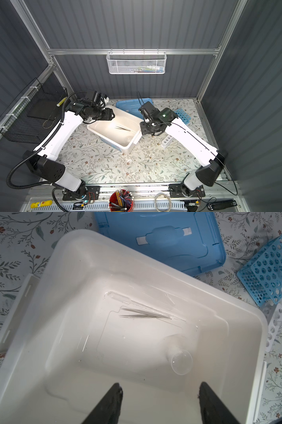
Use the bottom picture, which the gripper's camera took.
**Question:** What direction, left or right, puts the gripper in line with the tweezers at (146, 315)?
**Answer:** left

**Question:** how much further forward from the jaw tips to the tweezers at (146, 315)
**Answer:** ~9.8 inches

